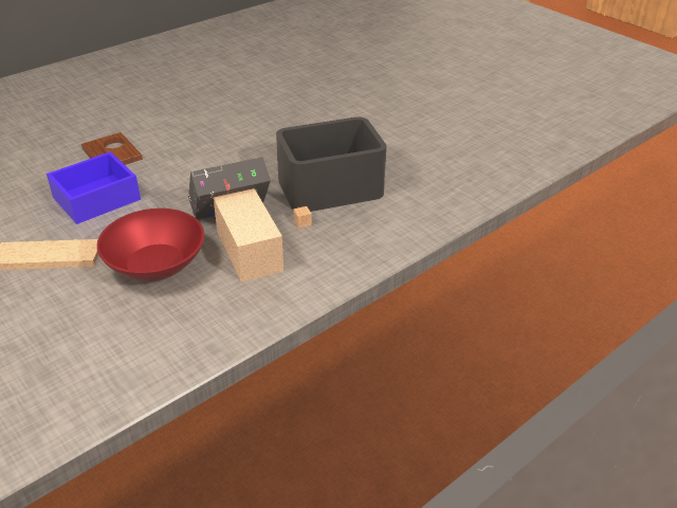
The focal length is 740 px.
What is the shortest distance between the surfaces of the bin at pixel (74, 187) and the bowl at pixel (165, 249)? ~8 centimetres
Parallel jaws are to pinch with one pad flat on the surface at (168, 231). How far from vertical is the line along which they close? ~49°
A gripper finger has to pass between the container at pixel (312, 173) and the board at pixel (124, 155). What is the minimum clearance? ~21 centimetres
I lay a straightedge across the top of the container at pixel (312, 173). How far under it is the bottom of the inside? ~7 centimetres
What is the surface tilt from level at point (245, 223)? ~0°
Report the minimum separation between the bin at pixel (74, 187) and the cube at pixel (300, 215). ~22 centimetres
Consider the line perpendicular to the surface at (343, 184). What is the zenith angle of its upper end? ~90°
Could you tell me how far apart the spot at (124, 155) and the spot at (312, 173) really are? ~31 centimetres
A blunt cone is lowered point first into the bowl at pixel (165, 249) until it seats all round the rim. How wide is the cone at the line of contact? ~12 centimetres
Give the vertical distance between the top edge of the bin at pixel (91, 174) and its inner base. ~3 centimetres
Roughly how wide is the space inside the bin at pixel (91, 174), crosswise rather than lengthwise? ~7 centimetres
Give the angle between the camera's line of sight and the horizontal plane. ~39°
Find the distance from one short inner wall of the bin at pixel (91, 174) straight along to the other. ~8 centimetres
